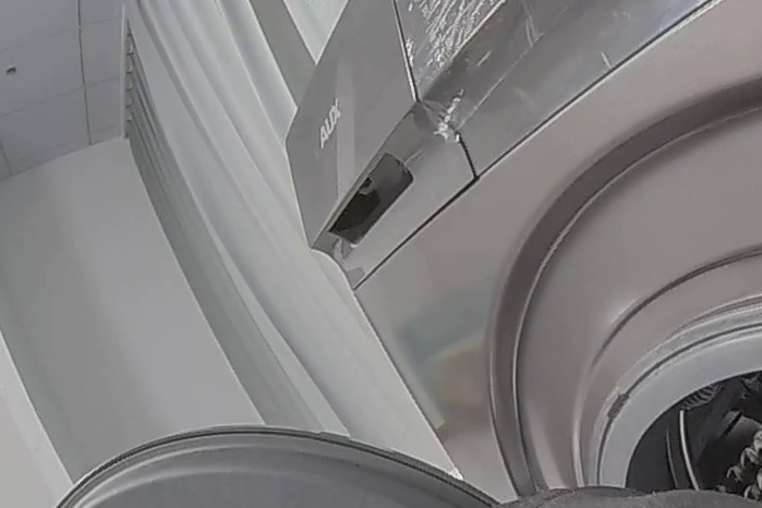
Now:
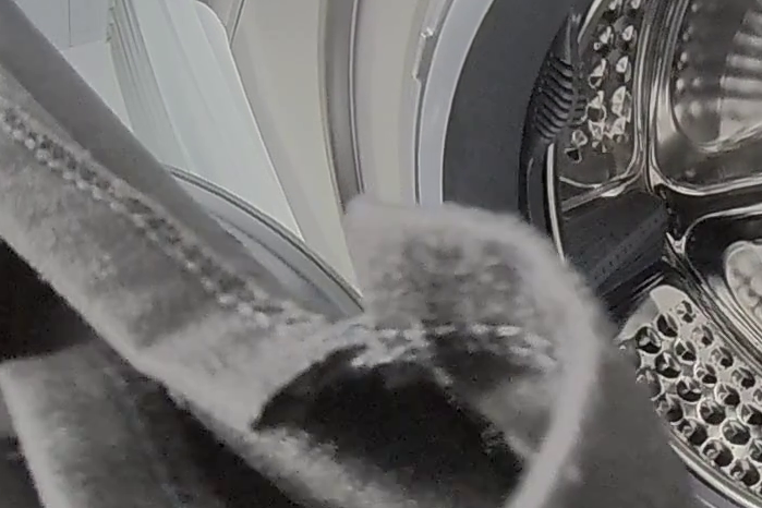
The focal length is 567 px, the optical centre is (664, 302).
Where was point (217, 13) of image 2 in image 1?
[338, 263]
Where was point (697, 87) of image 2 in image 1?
hidden
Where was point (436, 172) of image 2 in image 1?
[620, 472]
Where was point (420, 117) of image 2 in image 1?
[604, 436]
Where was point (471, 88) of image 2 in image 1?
[653, 425]
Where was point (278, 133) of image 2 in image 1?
[422, 381]
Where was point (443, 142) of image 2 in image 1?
[628, 458]
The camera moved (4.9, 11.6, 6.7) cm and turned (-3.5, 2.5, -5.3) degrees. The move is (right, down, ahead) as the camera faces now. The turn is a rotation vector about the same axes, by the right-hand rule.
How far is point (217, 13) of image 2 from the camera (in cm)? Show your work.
In image 1: (338, 263)
Lens distortion: too large to triangulate
Depth ≈ 28.7 cm
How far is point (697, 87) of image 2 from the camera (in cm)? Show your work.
In image 1: hidden, so can't triangulate
Depth ≈ 47.5 cm
